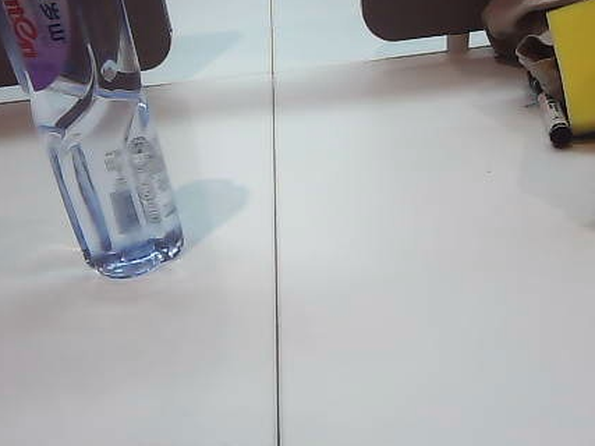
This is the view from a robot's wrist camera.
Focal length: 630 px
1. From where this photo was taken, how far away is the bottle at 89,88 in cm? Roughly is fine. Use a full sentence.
The camera is separated from the bottle at 89,88 by 32 cm.
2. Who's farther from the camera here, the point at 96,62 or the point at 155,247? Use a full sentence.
Out of the point at 96,62 and the point at 155,247, the one further from the camera is the point at 155,247.
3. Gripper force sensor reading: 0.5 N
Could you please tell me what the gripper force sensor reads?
It reads 0.5 N.
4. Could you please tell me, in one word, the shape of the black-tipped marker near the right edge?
Cylindrical
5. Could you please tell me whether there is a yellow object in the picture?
Yes, there is a yellow object at the upper right.
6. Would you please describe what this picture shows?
A clear plastic bottle with a purple label stands on a white surface with a dark seam, with a marker and a yellow object at the upper right and brown chair-like shapes behind.
